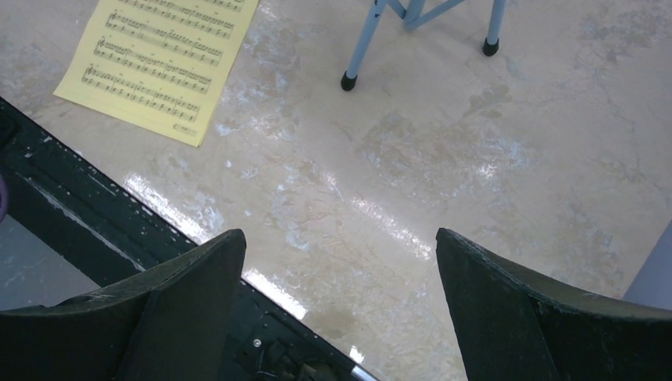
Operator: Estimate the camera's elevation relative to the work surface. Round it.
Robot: 18 inches
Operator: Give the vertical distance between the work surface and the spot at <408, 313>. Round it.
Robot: 0 inches
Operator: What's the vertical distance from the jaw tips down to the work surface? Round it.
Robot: 12 inches
